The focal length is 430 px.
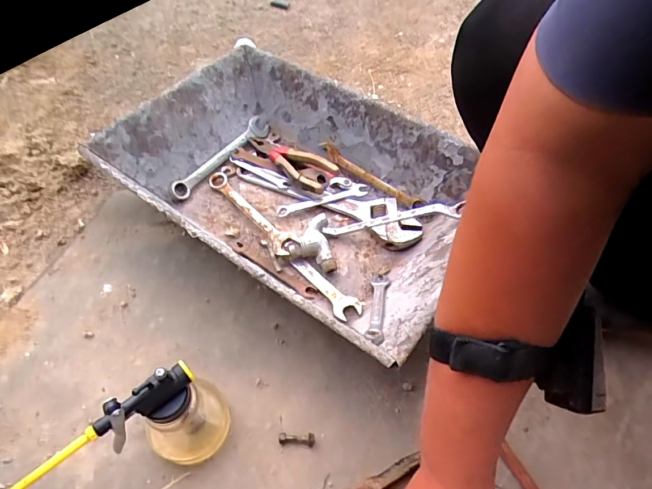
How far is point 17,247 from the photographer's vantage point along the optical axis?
23.28 inches

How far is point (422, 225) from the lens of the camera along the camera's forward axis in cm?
60.0

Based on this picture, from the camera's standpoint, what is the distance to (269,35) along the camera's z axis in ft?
2.874

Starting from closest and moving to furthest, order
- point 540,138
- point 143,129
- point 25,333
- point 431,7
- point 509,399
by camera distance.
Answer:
1. point 540,138
2. point 509,399
3. point 25,333
4. point 143,129
5. point 431,7

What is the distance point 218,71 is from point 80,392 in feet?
1.594

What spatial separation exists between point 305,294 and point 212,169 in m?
0.270

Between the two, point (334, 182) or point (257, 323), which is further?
point (334, 182)

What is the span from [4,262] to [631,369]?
808 mm

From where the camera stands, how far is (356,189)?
642mm

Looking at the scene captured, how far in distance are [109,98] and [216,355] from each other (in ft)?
1.779

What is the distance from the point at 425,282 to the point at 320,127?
32.0 cm

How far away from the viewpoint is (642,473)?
17.88 inches

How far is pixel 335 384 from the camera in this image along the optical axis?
19.49 inches

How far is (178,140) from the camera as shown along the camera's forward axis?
25.16 inches

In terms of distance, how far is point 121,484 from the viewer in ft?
1.418

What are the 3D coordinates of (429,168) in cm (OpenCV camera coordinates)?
(14.3, -10.4, 59.8)

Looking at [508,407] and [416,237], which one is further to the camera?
[416,237]

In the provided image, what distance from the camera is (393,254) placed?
589 millimetres

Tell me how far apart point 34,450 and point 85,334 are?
128 millimetres

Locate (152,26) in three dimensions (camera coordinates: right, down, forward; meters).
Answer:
(-0.382, -0.479, 0.957)

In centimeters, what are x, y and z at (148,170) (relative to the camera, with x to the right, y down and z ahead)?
(-24.9, -10.4, 61.0)

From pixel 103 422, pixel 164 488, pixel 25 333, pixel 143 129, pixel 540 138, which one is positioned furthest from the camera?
pixel 143 129

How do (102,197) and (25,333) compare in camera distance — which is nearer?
(25,333)
